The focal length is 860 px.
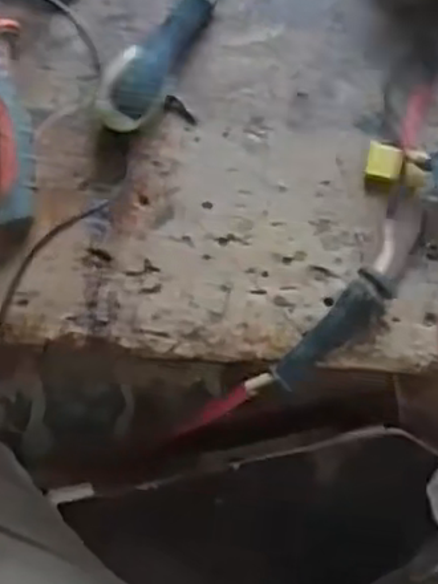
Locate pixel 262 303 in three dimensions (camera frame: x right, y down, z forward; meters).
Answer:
(0.020, 0.005, 0.405)

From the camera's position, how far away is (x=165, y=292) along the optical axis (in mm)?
407

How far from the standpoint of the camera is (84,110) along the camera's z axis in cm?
42.5

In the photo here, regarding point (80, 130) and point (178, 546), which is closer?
point (80, 130)

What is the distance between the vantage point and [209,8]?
414 millimetres

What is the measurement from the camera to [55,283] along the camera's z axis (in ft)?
1.340

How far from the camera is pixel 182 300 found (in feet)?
1.331

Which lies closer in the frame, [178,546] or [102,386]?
[178,546]

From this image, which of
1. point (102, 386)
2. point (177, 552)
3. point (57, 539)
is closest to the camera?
point (57, 539)

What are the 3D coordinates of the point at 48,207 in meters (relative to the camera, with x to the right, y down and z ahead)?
(-0.082, -0.041, 0.413)

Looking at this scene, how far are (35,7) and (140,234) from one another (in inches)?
5.23

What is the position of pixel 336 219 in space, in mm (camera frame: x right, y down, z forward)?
(57, -35, 410)

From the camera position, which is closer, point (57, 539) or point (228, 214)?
point (228, 214)

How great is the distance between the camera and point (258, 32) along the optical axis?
42.3cm

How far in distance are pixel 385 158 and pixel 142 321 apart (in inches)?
5.44

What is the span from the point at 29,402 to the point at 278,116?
786mm

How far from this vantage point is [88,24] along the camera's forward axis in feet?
1.389

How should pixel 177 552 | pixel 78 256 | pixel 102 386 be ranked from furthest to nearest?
1. pixel 102 386
2. pixel 177 552
3. pixel 78 256

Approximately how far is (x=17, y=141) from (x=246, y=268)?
0.124 metres

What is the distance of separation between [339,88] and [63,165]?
0.142 m

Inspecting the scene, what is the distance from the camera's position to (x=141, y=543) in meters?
0.641

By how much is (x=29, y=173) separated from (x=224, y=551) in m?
0.342

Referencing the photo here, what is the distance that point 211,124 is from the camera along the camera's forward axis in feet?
1.370
